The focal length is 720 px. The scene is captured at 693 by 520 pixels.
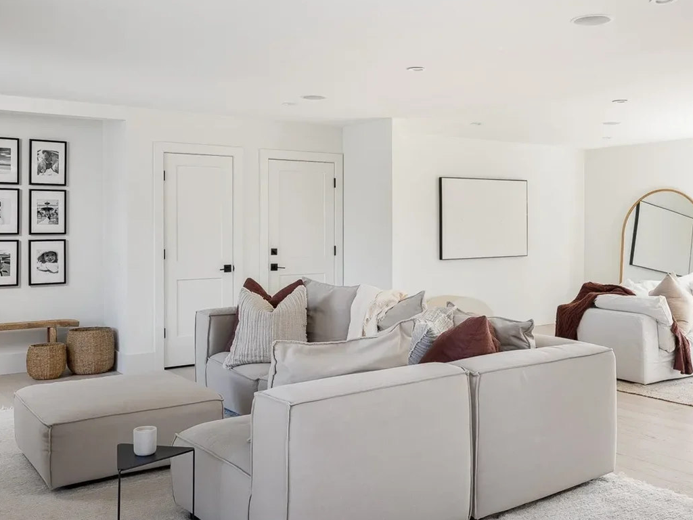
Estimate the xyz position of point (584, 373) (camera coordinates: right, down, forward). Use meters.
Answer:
(1.10, 0.53, 3.30)

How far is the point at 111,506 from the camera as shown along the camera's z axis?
10.7 feet

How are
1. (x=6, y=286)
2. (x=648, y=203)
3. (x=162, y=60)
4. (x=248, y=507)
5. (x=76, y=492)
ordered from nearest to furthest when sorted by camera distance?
1. (x=248, y=507)
2. (x=76, y=492)
3. (x=162, y=60)
4. (x=6, y=286)
5. (x=648, y=203)

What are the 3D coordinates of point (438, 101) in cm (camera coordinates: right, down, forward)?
(76, -129, 595)

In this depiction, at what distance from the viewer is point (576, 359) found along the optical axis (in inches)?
129

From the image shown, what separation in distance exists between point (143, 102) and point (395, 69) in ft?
8.02

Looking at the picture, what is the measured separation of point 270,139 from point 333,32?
3.35m

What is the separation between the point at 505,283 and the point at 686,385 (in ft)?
10.2

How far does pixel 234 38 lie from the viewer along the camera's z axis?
405cm

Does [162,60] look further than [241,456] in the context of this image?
Yes

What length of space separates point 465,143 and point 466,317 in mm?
4996

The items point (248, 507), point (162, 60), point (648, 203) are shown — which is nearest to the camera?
point (248, 507)

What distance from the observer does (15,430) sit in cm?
410

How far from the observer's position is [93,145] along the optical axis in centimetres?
686

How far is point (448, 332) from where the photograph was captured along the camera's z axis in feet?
10.3

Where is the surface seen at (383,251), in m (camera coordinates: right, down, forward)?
(0.37, -0.08, 7.15)

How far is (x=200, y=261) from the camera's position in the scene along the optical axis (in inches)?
269

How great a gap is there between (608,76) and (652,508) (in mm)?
2983

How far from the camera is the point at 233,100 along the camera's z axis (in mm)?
6002

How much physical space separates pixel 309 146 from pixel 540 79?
2948 millimetres

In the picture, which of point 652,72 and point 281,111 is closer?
point 652,72

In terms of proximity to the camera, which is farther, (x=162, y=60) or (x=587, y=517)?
(x=162, y=60)

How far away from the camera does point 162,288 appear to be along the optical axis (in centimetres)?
659
